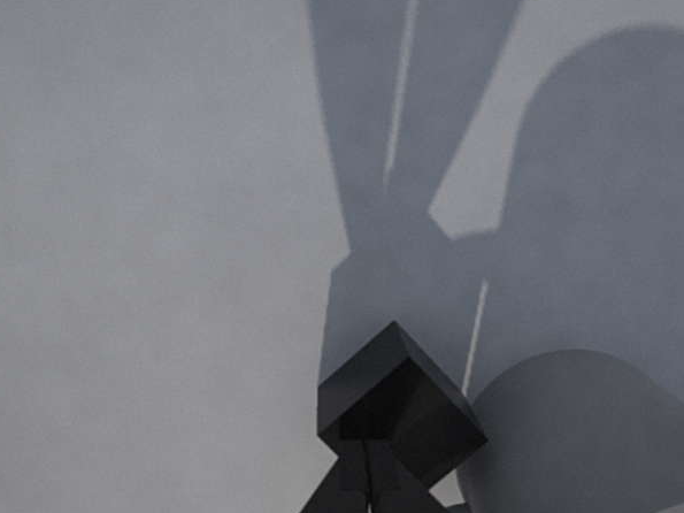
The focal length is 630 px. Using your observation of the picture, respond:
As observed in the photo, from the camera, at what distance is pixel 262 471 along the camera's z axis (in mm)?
191

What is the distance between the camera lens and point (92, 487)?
19.0cm

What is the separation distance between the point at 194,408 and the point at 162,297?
0.035m

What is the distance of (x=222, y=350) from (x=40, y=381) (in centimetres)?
5.3

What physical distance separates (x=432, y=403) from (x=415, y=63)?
0.089 m

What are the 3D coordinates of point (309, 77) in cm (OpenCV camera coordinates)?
(-0.9, -4.8, 16.9)

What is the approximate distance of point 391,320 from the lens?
7.20 inches

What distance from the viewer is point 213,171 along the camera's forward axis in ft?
0.568

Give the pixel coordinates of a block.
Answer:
(399, 407)

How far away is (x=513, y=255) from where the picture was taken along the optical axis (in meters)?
0.181

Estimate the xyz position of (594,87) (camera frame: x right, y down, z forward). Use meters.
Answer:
(0.069, -0.046, 0.173)

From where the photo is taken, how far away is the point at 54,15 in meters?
0.164

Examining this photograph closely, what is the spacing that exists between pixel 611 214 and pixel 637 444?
0.071m

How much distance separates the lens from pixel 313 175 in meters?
0.174

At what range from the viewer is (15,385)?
0.183 meters
